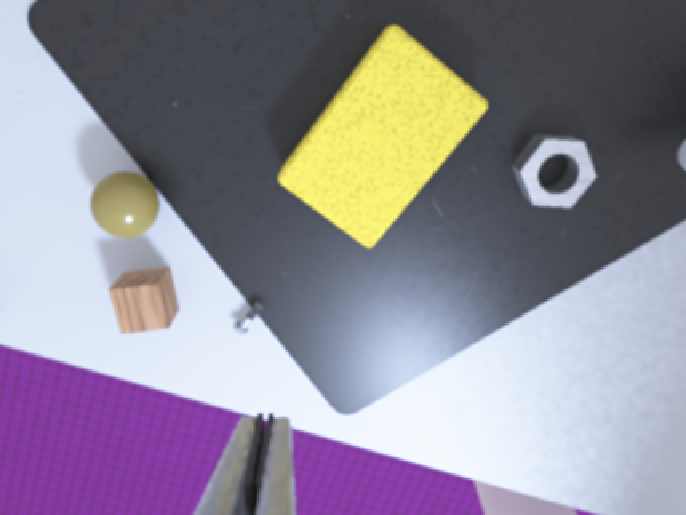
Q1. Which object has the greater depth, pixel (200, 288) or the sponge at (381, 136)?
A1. Pixel (200, 288).

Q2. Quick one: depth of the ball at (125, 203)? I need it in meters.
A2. About 0.35 m.

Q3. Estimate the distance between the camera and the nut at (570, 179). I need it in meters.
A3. About 0.38 m.

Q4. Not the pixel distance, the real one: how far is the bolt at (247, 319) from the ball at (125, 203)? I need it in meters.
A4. About 0.11 m.

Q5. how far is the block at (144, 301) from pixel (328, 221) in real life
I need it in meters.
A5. About 0.12 m.

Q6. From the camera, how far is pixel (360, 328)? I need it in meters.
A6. About 0.42 m.

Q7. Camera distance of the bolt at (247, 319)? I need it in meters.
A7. About 0.41 m.

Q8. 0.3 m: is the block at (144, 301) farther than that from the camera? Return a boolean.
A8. True

